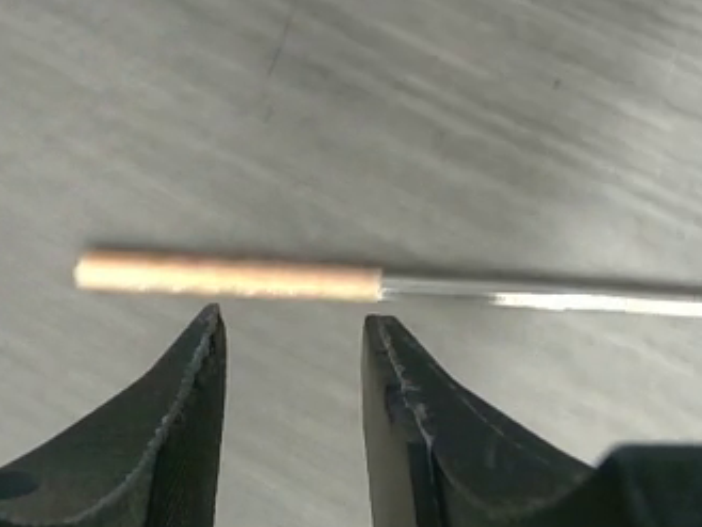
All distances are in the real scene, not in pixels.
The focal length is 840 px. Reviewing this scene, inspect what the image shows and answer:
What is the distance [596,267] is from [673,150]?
3.1 cm

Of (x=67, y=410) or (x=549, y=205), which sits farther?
(x=67, y=410)

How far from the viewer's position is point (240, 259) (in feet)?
0.691

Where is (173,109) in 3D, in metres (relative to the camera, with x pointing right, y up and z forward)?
(-0.042, 0.037, 0.197)

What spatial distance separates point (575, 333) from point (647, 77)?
6.2 centimetres

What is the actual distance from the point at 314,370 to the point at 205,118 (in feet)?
0.233

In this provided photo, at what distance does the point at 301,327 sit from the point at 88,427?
125 mm

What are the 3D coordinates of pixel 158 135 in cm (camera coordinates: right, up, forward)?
(-4.7, 3.1, 20.1)

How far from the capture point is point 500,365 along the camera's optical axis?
20.8 cm

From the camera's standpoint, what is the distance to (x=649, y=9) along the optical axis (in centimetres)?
16.6

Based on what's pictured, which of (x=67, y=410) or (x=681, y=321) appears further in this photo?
(x=67, y=410)

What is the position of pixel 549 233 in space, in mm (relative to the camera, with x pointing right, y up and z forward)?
(45, 7, 191)

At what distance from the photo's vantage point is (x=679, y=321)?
19.3 cm

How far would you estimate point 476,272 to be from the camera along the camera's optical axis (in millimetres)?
199

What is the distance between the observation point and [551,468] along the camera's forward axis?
0.080m

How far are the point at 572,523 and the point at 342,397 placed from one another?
18.0 centimetres

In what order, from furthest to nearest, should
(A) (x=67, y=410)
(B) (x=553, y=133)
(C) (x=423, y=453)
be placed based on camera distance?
(A) (x=67, y=410)
(B) (x=553, y=133)
(C) (x=423, y=453)

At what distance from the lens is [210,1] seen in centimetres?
18.4

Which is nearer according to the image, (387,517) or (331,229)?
(387,517)

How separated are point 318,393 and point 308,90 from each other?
8.1cm

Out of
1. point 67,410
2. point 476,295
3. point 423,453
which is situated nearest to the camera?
point 423,453

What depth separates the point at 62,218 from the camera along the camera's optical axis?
0.712ft

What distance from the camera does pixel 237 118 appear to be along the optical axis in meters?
0.195
